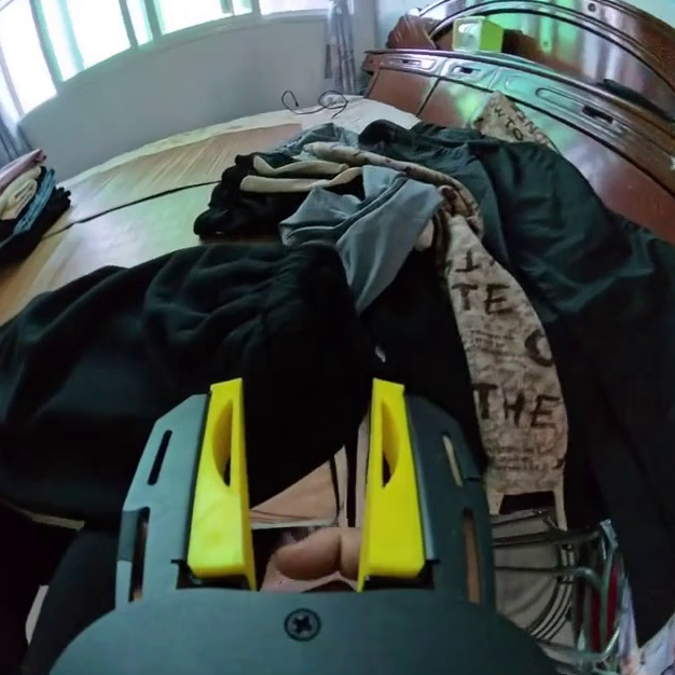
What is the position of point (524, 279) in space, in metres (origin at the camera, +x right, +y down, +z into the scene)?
(0.201, -0.069, 0.296)

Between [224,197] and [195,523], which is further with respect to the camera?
[224,197]

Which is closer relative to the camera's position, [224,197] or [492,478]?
[492,478]

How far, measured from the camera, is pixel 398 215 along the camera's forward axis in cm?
31.1

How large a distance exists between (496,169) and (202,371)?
0.52 m

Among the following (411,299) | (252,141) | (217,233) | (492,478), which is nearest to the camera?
(492,478)

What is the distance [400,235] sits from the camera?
308 millimetres

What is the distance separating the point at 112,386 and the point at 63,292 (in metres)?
0.19

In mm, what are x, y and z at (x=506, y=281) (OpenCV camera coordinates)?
(161, -58, 268)

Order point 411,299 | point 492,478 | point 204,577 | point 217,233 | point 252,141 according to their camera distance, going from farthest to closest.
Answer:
point 252,141, point 217,233, point 411,299, point 492,478, point 204,577

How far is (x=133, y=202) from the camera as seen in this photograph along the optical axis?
0.64 m

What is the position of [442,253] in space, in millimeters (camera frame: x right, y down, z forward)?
(116, -94, 324)

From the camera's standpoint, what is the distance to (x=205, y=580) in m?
0.05

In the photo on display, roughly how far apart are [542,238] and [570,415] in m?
0.23

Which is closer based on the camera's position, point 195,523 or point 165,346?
point 195,523

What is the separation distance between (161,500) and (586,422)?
1.076 feet

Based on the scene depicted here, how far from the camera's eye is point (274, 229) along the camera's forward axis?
0.46 metres

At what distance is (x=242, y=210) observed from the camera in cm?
46.4

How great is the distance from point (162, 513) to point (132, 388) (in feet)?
0.70

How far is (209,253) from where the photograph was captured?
296mm

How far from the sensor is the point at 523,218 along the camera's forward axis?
14.50 inches

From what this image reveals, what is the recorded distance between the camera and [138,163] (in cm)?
91.6

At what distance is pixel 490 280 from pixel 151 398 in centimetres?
32.1
